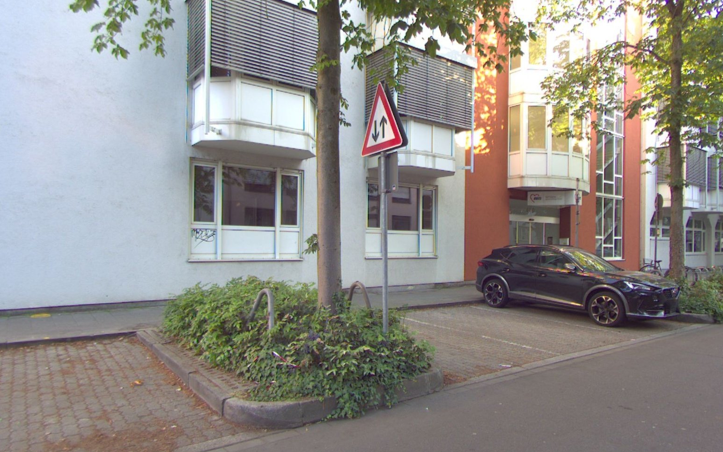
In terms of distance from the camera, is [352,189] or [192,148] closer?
[192,148]

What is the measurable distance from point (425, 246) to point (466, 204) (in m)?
2.48

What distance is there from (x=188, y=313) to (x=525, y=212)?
1507cm

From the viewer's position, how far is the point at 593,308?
9.34 meters

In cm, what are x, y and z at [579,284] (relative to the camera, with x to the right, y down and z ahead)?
(453, 116, 952)

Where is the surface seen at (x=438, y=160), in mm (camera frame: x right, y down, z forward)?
(2102, -1711, 12628)

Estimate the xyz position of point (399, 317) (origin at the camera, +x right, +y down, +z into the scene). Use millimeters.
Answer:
(731, 1714, 8921)

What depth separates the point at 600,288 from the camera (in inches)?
362

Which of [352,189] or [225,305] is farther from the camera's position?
[352,189]

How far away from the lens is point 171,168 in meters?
9.58

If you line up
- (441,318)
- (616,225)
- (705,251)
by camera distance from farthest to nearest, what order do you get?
(705,251)
(616,225)
(441,318)

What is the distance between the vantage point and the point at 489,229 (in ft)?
53.1

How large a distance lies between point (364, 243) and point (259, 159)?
3674mm

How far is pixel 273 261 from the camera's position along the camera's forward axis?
1097 cm

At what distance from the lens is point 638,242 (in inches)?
906

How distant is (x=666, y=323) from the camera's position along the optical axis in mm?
9156

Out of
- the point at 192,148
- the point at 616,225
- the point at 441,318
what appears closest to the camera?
the point at 441,318

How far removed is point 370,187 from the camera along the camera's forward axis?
17718 mm

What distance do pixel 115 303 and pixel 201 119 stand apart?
380cm

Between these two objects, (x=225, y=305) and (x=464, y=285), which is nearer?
(x=225, y=305)

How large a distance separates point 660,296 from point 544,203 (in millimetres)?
9003

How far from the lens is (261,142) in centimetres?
976

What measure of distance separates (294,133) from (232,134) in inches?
55.4
